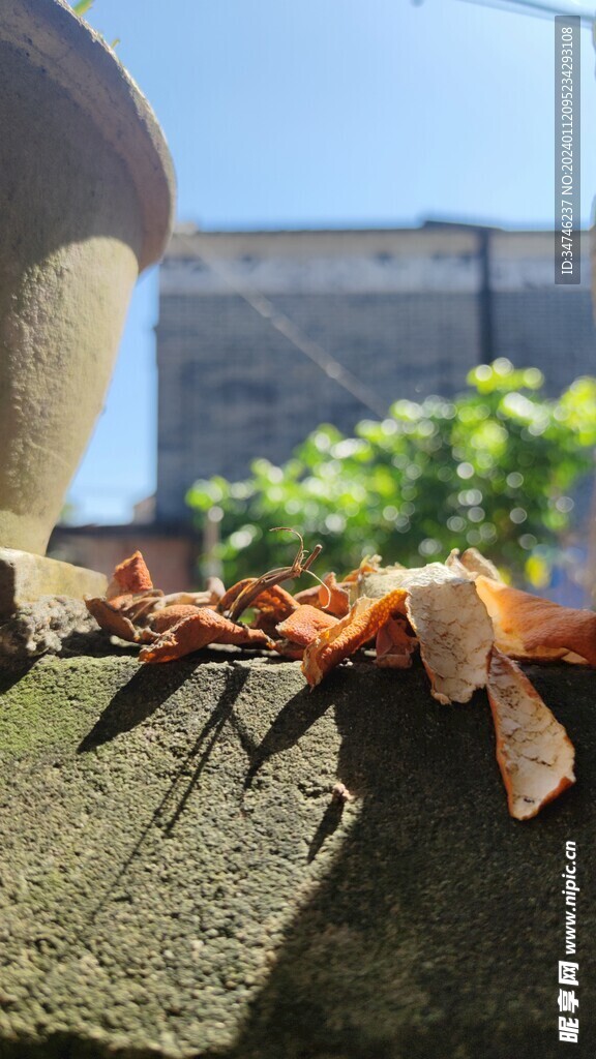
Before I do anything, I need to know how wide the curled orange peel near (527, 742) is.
Something like 29 mm.
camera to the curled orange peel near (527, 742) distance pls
Its depth is about 510 mm.
